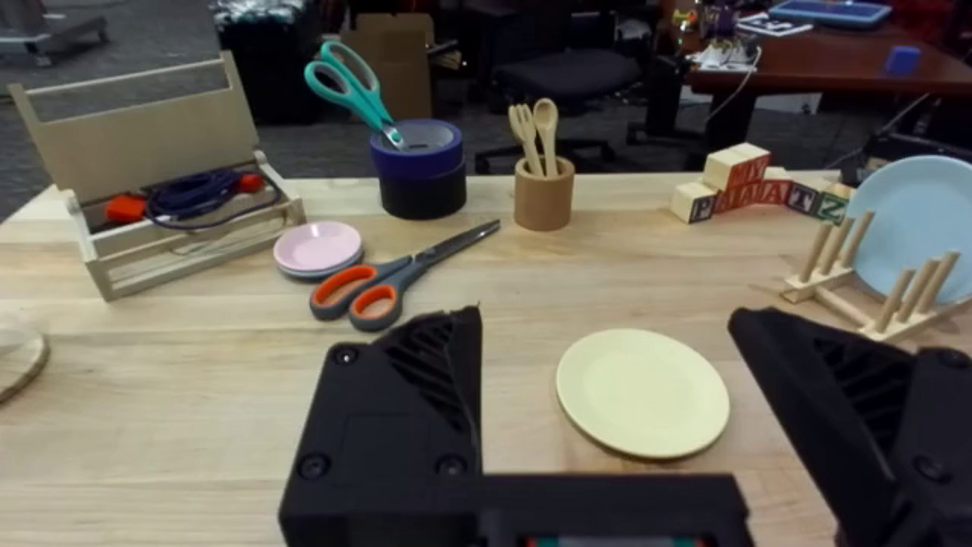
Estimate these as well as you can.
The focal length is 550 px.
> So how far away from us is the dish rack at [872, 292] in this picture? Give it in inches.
18.6 inches
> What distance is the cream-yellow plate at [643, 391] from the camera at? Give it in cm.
38.0 centimeters
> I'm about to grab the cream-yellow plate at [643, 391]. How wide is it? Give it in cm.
11.4 centimeters
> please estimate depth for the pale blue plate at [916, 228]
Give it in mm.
432 millimeters
